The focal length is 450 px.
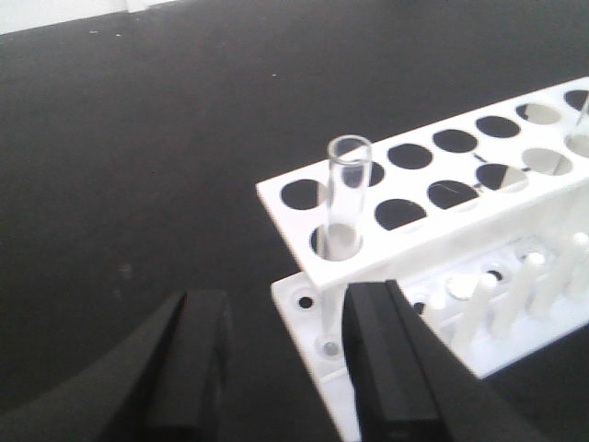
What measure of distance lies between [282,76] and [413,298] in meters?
0.307

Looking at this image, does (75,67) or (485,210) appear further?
(75,67)

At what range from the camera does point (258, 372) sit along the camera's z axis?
254mm

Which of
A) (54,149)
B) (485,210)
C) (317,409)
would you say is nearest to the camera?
(485,210)

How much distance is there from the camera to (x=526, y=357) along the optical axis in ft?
0.828

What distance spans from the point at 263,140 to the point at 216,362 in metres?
0.330

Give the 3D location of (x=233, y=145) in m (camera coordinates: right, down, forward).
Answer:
(-0.046, -0.052, 0.409)

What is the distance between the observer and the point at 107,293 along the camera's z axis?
0.981 feet

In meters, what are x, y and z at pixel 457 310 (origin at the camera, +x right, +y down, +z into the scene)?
(0.101, 0.063, 0.266)

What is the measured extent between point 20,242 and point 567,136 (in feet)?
1.187

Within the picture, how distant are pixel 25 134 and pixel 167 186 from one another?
17.4cm

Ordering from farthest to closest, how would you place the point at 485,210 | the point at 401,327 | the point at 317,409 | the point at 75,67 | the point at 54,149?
the point at 75,67
the point at 54,149
the point at 317,409
the point at 485,210
the point at 401,327

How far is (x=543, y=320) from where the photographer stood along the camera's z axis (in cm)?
26.3

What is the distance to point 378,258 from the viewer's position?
189 millimetres

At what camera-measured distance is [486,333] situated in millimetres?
259

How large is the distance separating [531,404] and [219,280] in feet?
0.619

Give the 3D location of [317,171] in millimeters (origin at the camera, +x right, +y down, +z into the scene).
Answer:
(17, -16, 232)

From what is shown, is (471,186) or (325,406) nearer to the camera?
(471,186)

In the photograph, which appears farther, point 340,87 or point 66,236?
point 340,87

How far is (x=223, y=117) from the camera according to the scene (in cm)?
44.2

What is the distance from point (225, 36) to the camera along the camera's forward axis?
0.575m

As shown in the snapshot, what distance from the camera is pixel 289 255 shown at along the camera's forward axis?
31.3 centimetres

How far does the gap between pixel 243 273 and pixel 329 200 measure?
5.78 inches
